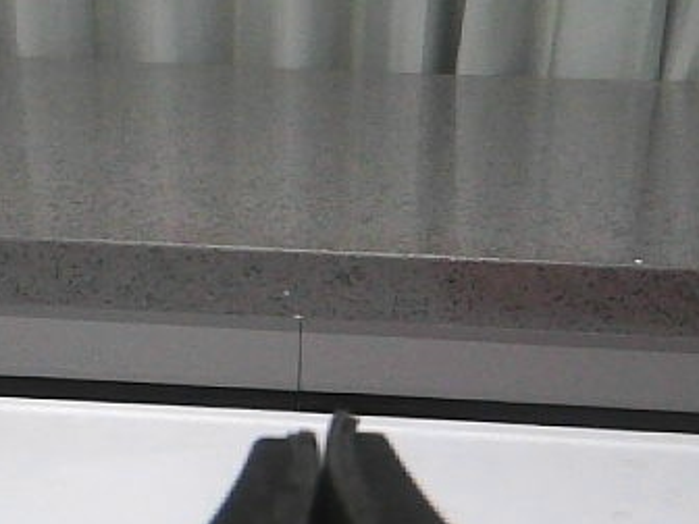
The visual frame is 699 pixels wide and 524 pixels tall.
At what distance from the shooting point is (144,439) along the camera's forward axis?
54.1cm

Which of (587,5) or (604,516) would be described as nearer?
(604,516)

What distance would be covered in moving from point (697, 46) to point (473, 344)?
2.266ft

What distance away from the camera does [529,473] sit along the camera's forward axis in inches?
20.67

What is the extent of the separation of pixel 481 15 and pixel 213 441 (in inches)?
28.37

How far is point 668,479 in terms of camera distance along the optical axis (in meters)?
0.52

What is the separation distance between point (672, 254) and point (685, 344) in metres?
0.05

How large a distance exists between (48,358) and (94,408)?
0.04 metres

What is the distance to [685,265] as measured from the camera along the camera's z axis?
1.775ft

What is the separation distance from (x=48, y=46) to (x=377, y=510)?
1118mm

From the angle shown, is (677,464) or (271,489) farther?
(677,464)

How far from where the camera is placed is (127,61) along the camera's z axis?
1152 millimetres

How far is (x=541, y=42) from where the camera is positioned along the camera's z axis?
1.16 metres

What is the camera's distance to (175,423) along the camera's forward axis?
0.56m

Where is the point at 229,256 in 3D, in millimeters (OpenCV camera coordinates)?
(-64, -3, 545)

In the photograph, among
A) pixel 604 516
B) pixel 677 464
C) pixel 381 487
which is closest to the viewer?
pixel 381 487

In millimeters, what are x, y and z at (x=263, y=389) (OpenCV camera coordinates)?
(-50, 74, 586)

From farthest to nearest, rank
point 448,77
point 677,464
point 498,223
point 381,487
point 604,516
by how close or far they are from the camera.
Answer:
point 448,77
point 498,223
point 677,464
point 604,516
point 381,487

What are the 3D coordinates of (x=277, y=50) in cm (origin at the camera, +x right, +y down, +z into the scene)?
(-8.1, -23.7, 114.5)

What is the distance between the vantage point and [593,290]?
54.1cm

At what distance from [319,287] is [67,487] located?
16.4cm

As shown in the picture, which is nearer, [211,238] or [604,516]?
[604,516]

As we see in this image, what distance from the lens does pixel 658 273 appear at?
0.54m
